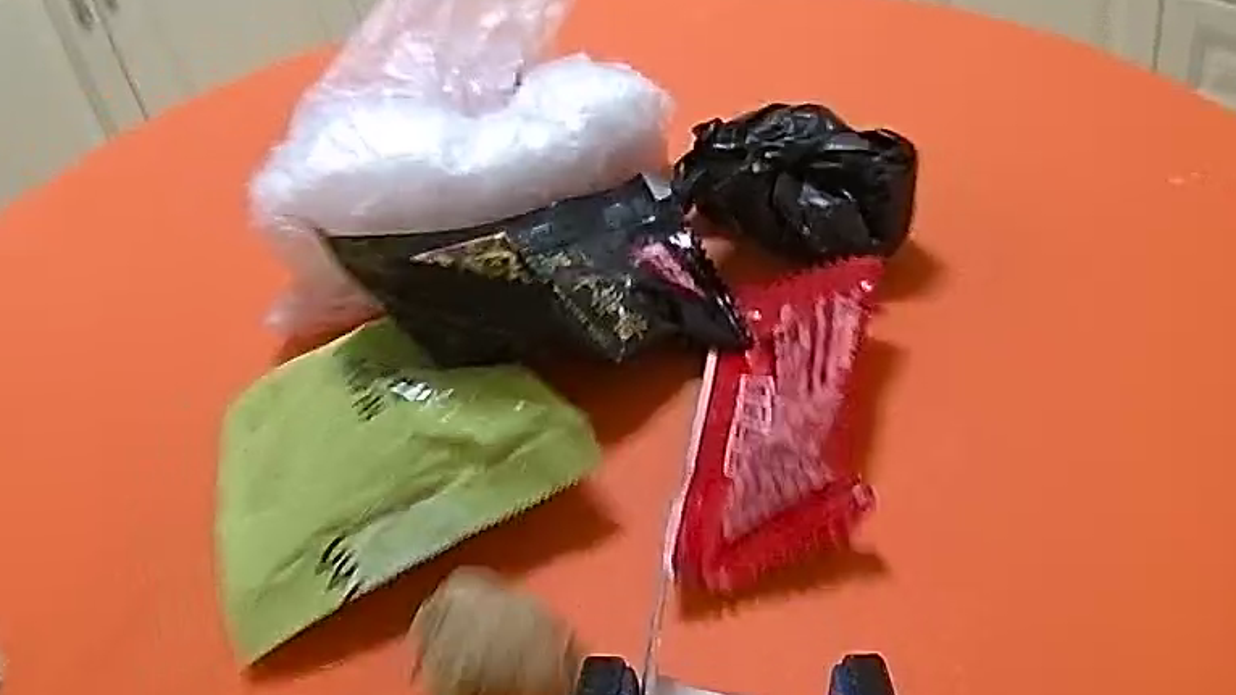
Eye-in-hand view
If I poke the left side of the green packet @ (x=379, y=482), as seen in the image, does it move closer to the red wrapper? yes
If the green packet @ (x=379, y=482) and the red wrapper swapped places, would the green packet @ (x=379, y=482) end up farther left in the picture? no
